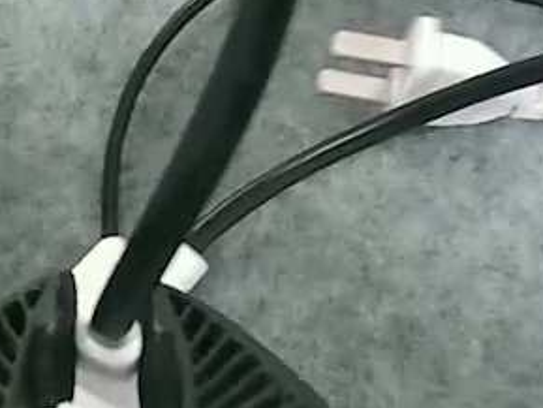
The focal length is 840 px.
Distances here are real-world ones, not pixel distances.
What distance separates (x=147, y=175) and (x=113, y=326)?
7.0 cm

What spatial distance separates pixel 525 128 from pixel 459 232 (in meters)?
0.027

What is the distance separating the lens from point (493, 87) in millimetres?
172

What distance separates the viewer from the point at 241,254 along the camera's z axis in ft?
0.599

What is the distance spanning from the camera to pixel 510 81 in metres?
0.172

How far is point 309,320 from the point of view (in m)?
0.181

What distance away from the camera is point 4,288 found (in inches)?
7.06

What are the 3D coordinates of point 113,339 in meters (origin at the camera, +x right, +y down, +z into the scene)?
(-0.022, 0.019, 0.120)

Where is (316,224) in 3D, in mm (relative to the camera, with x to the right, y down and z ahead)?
(10, 4, 184)

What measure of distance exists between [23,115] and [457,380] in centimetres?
10.9

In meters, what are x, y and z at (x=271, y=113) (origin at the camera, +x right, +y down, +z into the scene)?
(0.000, -0.020, 0.188)

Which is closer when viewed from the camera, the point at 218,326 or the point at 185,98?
the point at 218,326

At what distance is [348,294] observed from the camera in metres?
0.182

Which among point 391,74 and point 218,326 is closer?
point 218,326

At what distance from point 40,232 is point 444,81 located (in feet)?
0.298

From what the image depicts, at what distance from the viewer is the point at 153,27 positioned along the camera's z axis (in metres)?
0.191

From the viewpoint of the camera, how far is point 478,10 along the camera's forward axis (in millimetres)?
193

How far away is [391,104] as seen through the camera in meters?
0.186

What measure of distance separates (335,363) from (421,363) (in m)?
0.017

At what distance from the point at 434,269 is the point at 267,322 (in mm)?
36
